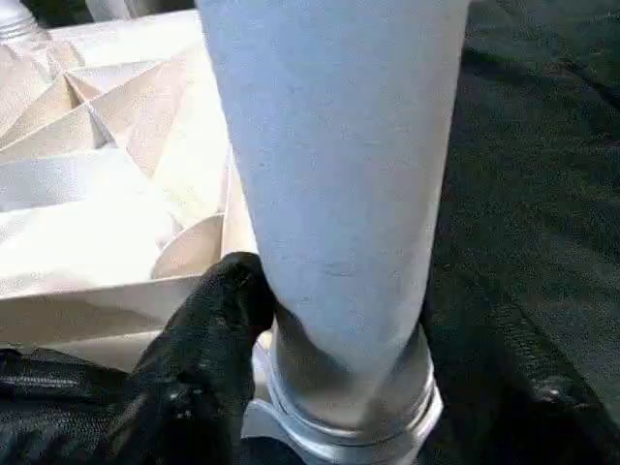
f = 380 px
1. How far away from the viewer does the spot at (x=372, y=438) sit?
about 0.11 m
